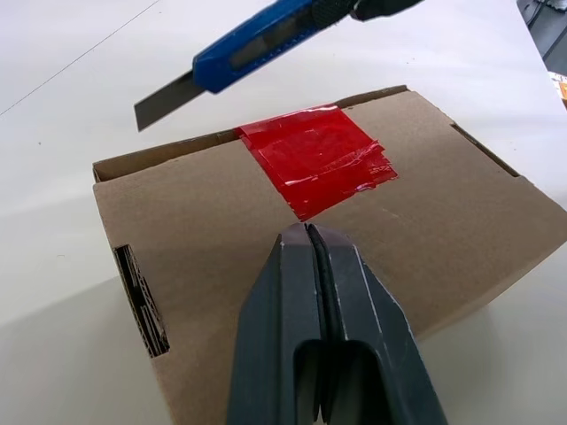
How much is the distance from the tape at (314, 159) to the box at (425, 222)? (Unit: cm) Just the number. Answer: 4.5
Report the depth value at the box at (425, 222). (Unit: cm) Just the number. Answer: 11.9
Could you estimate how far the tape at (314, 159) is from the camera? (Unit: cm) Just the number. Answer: 13.2
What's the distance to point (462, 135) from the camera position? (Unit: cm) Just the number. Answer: 15.2
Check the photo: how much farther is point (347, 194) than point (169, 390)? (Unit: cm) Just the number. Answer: 4.7
